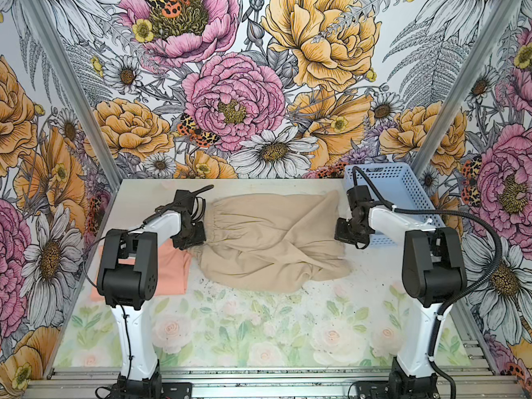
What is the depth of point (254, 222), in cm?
106.3
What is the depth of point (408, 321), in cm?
63.6
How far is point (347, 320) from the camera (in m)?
0.889
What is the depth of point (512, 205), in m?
0.798
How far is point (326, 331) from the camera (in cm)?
86.6
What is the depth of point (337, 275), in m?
0.969
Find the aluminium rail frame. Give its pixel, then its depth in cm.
(50, 393), 81.0 cm
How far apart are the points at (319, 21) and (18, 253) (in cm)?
97.6
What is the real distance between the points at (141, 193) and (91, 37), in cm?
54.6
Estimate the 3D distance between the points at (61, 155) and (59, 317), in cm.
47.9
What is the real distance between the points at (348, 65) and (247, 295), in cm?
75.8
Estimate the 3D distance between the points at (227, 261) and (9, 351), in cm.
57.5
